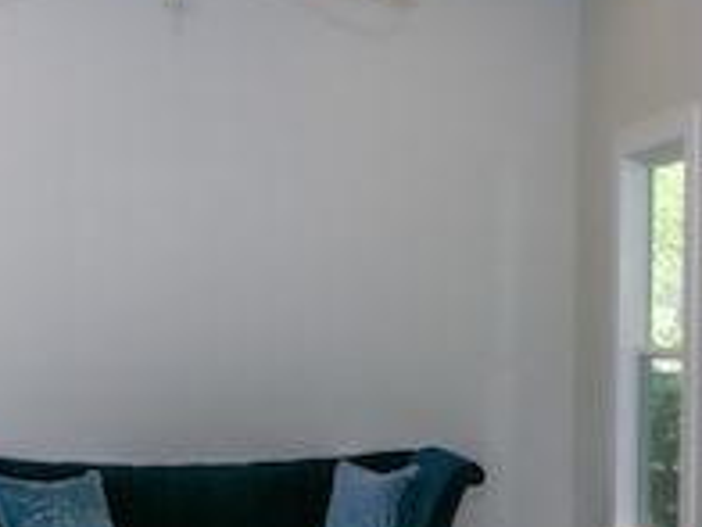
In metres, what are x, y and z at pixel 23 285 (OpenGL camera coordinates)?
(-1.41, -0.11, -6.17)

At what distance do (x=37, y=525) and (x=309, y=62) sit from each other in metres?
2.46

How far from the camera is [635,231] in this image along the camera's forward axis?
231 inches

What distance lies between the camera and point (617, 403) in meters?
5.89

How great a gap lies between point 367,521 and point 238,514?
0.60 meters

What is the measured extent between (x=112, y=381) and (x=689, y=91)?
113 inches

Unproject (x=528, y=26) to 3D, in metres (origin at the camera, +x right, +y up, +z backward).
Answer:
(0.88, 1.16, -6.53)

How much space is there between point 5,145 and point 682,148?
2.96 m

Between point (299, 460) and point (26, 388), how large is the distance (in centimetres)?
123

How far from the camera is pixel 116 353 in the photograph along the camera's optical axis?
621 cm

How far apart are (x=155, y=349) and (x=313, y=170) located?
43.3 inches

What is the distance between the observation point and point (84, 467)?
573 cm

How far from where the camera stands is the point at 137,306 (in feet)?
20.5

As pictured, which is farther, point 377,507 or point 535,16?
point 535,16

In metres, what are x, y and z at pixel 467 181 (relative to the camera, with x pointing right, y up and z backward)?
(0.58, 0.40, -6.48)

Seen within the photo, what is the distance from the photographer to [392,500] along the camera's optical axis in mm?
5496

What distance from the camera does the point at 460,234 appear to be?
6.46 m

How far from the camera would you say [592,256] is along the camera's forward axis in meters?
6.23

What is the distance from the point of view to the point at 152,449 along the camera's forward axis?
244 inches

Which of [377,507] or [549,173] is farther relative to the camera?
[549,173]
